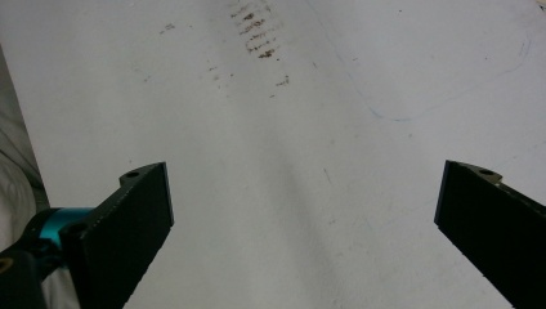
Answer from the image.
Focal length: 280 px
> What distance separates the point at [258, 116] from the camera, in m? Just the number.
0.261
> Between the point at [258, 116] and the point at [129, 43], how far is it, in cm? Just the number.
15.2
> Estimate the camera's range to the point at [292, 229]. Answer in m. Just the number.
0.243
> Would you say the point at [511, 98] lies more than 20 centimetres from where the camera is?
yep
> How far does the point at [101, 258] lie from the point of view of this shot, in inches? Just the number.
2.4
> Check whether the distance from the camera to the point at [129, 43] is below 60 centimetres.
yep
